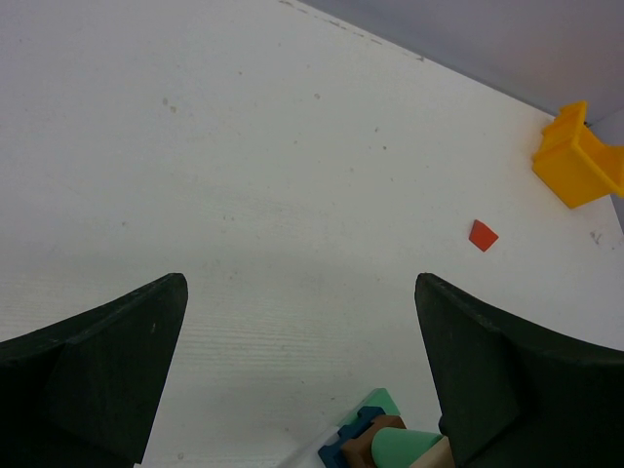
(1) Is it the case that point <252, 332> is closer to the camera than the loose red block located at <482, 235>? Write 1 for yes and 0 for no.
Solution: 1
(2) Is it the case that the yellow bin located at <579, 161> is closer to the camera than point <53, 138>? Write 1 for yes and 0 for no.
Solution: 0
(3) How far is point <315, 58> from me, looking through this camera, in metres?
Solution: about 0.499 metres
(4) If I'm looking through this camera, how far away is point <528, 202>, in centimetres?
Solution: about 59.5 centimetres
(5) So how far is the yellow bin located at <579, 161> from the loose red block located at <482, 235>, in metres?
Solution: about 0.222 metres
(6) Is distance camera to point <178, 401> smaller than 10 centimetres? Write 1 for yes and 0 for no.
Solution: 0
